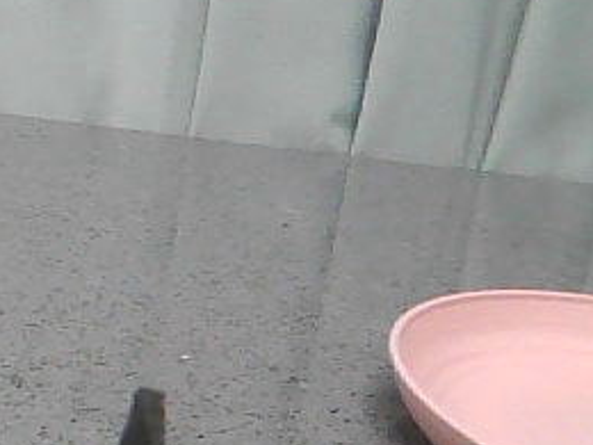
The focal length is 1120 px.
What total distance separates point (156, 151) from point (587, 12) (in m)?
0.310

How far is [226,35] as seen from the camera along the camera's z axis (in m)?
0.772

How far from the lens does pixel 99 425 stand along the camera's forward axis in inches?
13.90

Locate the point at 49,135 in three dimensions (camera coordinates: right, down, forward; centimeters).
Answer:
(-16.3, -5.8, 73.1)

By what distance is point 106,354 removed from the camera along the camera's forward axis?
40.9cm

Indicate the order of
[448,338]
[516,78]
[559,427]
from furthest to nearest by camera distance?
1. [516,78]
2. [448,338]
3. [559,427]

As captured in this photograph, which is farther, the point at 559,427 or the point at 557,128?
the point at 557,128

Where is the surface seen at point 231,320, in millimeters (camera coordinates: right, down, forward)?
(-27, 41, 465)

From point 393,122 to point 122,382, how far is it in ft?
1.506

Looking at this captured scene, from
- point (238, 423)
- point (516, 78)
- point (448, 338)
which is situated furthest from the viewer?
point (516, 78)

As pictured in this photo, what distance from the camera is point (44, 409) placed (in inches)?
14.00

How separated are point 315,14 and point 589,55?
0.638 ft

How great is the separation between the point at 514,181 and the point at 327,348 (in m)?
0.399

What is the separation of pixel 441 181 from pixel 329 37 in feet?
0.407

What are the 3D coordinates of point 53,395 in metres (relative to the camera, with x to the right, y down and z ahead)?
(-0.081, 0.058, 0.368)

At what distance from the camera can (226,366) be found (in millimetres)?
417

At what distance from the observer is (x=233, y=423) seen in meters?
0.372

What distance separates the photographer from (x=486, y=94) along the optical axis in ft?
2.684

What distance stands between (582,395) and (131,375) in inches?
6.68

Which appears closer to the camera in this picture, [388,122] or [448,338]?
[448,338]

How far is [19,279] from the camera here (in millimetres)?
469

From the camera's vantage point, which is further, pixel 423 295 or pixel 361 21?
pixel 361 21

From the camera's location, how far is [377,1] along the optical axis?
30.88 inches
